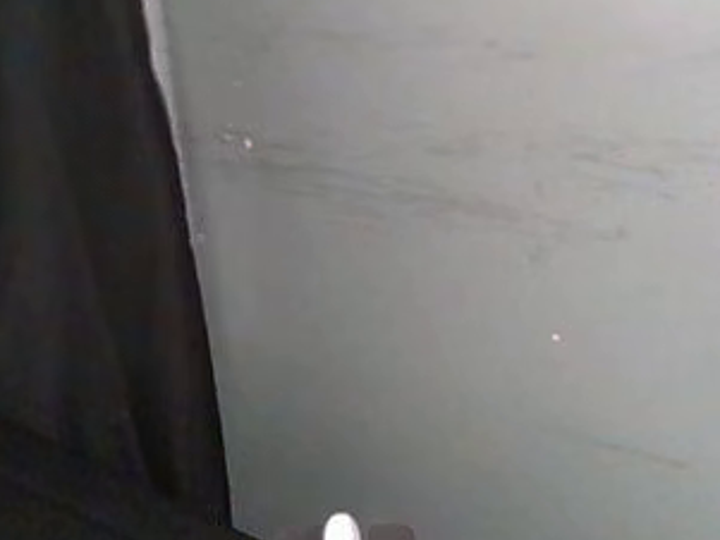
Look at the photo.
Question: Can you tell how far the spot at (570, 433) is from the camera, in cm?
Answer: 84.3

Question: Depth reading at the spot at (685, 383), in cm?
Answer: 76.3

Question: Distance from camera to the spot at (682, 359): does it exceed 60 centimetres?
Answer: yes

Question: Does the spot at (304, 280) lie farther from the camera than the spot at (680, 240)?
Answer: yes

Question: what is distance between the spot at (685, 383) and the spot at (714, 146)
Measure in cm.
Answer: 19.3

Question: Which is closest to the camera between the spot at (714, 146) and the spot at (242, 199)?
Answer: spot at (714, 146)

